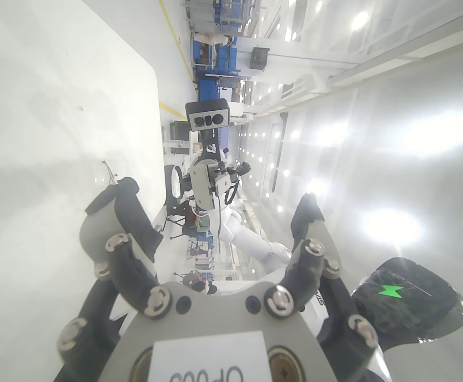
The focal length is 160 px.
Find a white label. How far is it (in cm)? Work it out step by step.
Position in the image: (237, 357)
Opposite edges: (152, 356), (267, 356)
Apparent size = 267 - 152 = 115 px
Actual size: about 3.3 cm
Depth = focal length * actual size / apparent size = 160 * 3.3 / 115 = 4.6 cm
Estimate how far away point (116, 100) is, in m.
0.41
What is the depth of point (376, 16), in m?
4.14
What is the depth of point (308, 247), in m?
0.08
